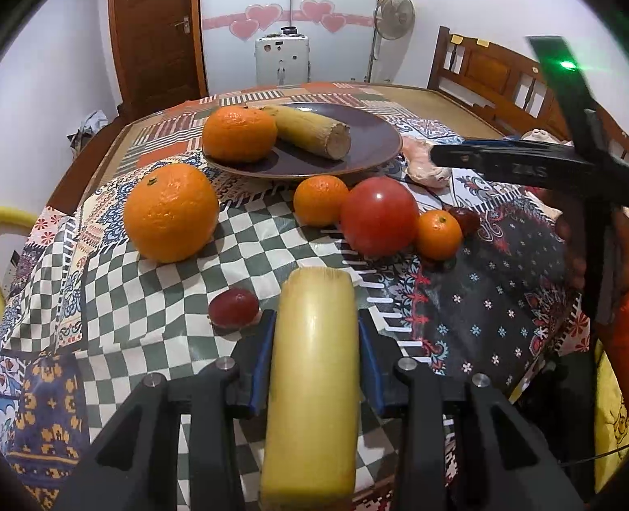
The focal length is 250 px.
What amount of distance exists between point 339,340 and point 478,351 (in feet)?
0.283

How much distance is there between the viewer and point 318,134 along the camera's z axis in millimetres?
183

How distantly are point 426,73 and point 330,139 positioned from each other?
1.826 metres

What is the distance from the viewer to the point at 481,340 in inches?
4.42

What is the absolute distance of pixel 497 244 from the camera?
164 mm

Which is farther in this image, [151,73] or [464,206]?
[151,73]

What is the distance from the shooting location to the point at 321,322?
0.091 metres

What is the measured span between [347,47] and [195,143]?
71.07 inches

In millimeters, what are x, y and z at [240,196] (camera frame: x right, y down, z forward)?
(-60, -48, 194)

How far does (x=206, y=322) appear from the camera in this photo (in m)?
0.122

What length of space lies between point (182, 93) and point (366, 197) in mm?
2684

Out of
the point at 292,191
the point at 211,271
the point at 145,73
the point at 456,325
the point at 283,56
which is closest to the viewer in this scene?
the point at 456,325

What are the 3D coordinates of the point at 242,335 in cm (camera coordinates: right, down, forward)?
(-3.7, 4.1, 12.0)

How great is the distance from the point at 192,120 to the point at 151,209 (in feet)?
2.979

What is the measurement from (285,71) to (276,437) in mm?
1822

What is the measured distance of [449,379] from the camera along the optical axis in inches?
2.64

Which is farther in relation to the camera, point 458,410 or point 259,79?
point 259,79

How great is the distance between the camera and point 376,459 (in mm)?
80

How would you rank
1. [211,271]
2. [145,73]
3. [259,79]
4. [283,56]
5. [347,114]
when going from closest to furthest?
[211,271] < [347,114] < [283,56] < [259,79] < [145,73]

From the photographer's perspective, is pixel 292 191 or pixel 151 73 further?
pixel 151 73

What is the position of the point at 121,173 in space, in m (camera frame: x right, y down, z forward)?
(-0.592, -0.249, 0.565)

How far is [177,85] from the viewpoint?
175.0 centimetres

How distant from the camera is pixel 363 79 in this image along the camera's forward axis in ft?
5.992
